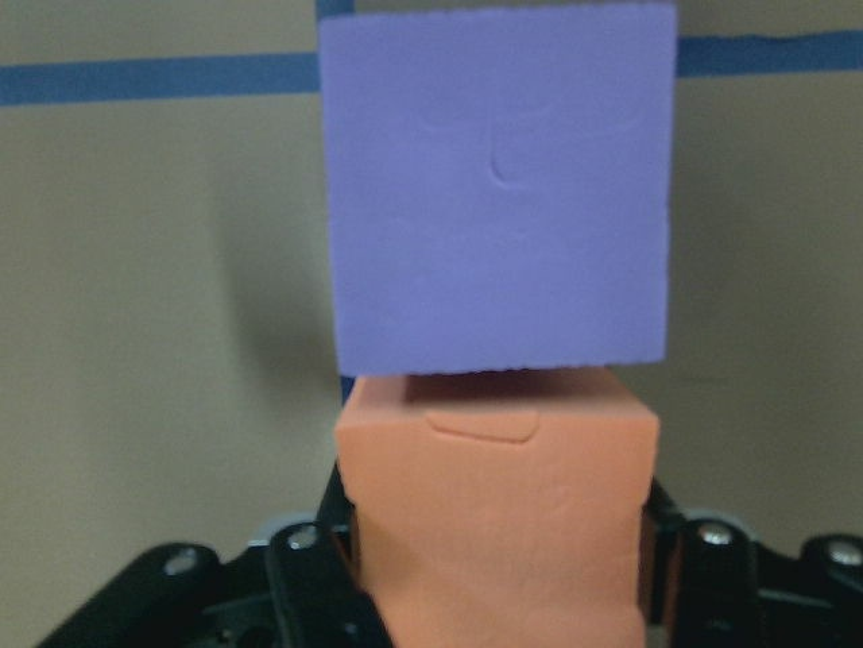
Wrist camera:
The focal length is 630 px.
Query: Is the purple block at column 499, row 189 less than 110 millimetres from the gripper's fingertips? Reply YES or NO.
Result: YES.
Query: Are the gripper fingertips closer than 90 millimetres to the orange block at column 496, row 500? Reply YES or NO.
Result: YES.
